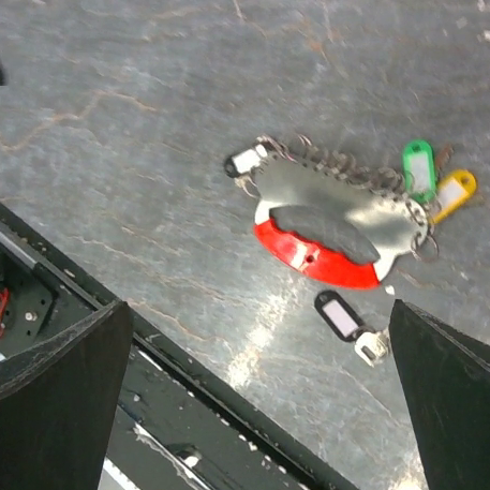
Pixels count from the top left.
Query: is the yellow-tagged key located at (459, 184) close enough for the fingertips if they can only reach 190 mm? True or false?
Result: false
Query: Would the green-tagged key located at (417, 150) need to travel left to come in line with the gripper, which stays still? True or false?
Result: true
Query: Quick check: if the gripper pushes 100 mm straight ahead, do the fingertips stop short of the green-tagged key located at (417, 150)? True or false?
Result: true
